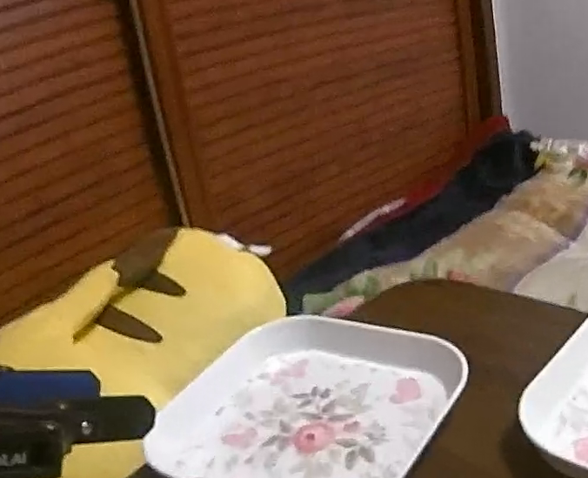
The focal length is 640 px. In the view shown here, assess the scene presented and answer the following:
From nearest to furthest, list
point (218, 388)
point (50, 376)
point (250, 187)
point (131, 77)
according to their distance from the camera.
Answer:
point (50, 376) → point (218, 388) → point (131, 77) → point (250, 187)

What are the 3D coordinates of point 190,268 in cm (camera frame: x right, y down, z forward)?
(-11.8, 3.2, 72.7)

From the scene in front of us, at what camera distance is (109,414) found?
249 millimetres

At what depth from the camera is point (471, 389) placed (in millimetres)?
341

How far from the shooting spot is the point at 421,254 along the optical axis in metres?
0.97

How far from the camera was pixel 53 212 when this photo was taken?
30.30 inches

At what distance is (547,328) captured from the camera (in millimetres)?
380

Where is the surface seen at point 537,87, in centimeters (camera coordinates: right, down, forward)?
(77.3, -51.8, 196.1)

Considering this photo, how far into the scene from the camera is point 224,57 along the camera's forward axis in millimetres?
871

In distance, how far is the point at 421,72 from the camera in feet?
3.84

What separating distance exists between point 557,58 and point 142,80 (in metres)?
1.51

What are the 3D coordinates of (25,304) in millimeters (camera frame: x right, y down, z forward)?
(-338, 70, 759)

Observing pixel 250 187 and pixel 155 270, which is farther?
pixel 250 187

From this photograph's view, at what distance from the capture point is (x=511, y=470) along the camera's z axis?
0.915ft

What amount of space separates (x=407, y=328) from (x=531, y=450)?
5.58 inches

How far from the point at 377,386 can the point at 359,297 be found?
50.9 centimetres

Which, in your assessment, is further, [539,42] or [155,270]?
[539,42]

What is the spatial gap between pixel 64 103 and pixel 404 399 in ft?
1.97

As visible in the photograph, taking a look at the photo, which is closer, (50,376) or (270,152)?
(50,376)

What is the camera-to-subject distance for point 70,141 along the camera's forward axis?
2.529 ft

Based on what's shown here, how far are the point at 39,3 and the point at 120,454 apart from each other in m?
0.53

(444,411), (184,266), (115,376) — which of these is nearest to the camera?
(444,411)
